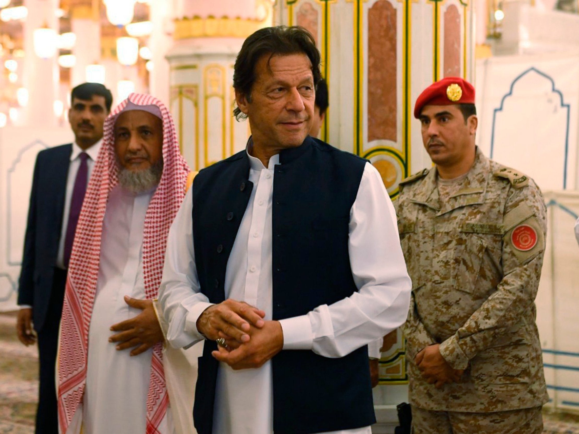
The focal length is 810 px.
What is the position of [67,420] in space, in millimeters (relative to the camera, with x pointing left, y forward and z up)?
(712, 2594, -654)

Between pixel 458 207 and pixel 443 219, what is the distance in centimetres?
6

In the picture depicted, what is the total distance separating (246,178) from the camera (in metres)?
2.01

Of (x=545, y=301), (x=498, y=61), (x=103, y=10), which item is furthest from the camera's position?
(x=103, y=10)

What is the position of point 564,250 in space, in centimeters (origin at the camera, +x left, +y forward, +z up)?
(-168, 493, -20)

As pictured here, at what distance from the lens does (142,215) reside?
2.74m

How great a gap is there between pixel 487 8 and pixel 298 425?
1248cm

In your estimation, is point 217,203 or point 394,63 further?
point 394,63

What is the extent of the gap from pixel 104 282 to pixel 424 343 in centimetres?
109

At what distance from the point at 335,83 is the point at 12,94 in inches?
785

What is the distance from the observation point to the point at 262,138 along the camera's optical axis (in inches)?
78.7

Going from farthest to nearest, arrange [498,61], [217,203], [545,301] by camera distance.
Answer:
[498,61] → [545,301] → [217,203]

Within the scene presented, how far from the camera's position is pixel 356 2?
325 centimetres

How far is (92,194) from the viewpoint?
2.79 meters

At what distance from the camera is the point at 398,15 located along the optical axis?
10.7 feet

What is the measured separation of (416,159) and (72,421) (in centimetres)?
164

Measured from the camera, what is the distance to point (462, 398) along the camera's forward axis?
8.66 feet

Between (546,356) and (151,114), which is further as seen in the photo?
(546,356)

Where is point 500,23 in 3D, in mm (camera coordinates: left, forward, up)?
(-3358, 12844, 3086)

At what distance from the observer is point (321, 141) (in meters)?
2.07

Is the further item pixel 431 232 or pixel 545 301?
pixel 545 301

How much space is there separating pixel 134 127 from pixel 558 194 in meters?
3.13

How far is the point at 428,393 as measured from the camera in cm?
270
